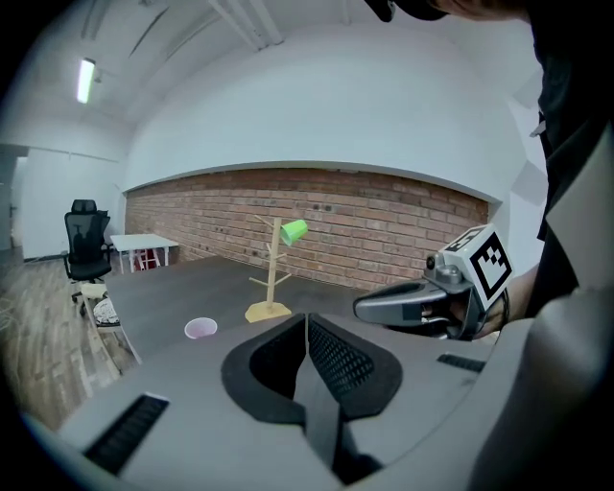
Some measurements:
Q: Distance of the wooden mug tree at (x=271, y=269) from the lens?
A: 17.7 in
Q: Find the depth of the spot at pixel (x=332, y=270).
A: 33.7 in
Q: Checking: how far is the spot at pixel (x=321, y=202) from my camera right now?
A: 33.4 in
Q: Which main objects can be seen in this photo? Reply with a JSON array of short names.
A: ["cup on the table", "cup on a stand", "mug tree", "dark table", "office chair", "white table", "brick wall", "ceiling light", "hand-held gripper with a square marker"]
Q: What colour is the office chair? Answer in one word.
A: Black
Q: Would you say the pink cup at (x=200, y=327) or the green cup at (x=295, y=230) is farther from the camera?
A: the green cup
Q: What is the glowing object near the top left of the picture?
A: A ceiling light
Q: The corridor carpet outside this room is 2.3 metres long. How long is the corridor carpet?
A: The corridor carpet is 2.3 metres long.
